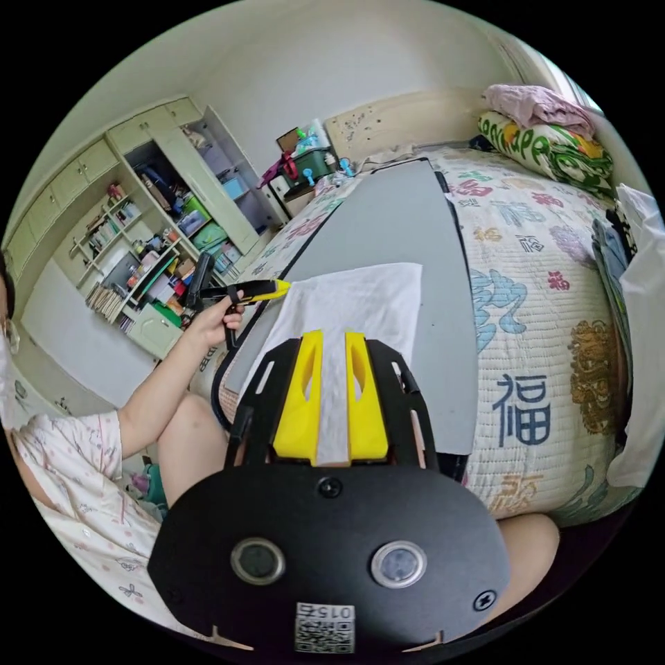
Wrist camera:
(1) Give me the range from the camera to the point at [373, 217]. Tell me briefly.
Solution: Roughly 3.1 feet from the viewpoint.
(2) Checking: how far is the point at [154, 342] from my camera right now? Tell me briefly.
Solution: Depth: 9.1 feet.
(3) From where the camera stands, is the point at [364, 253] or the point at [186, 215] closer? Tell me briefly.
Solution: Looks like the point at [364, 253].
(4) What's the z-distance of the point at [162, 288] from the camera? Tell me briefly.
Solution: Its depth is about 10.4 feet.
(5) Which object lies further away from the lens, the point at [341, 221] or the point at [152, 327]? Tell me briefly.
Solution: Probably the point at [152, 327].
